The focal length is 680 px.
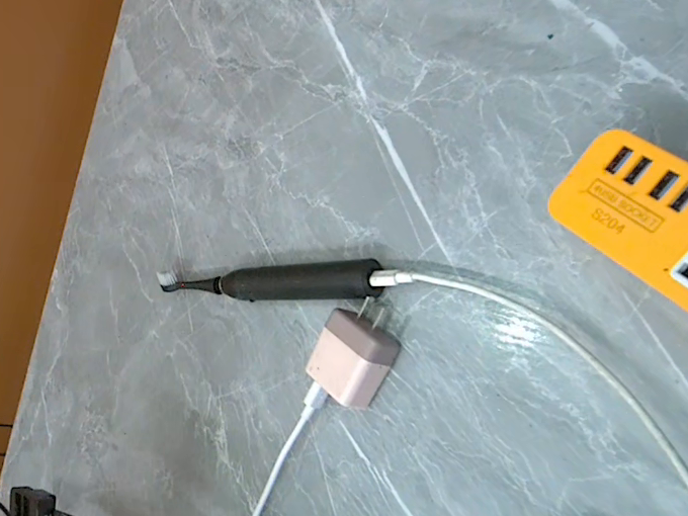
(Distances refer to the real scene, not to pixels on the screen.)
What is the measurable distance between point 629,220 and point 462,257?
100 mm

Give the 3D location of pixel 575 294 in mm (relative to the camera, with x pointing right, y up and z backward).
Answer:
(108, -17, -410)

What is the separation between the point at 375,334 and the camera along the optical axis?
45.6 cm

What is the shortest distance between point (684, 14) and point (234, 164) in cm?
31.2

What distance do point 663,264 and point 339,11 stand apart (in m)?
0.29

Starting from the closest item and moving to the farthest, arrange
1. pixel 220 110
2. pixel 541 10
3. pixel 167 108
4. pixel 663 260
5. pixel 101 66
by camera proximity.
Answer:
1. pixel 663 260
2. pixel 541 10
3. pixel 220 110
4. pixel 167 108
5. pixel 101 66

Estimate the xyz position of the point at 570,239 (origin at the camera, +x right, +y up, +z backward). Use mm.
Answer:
(109, 10, -417)

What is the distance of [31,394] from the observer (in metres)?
0.73

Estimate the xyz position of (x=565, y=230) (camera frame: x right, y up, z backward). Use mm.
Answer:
(107, 15, -420)

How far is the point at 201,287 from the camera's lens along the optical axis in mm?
563

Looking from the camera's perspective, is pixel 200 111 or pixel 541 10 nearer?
pixel 541 10

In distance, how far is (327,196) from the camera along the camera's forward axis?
1.706 feet

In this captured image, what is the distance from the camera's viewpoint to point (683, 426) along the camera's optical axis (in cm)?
37.4

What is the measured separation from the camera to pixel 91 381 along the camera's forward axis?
659 mm

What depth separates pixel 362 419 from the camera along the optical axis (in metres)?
0.47

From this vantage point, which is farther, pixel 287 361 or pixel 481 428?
pixel 287 361

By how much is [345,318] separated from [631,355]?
0.15m

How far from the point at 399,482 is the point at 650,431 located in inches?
5.21

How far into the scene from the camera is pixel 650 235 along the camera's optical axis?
36.5 centimetres

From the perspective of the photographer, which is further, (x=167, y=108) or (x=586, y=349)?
(x=167, y=108)

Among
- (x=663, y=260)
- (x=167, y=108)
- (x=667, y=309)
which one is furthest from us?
(x=167, y=108)

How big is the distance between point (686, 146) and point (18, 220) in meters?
0.64

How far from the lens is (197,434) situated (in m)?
0.55
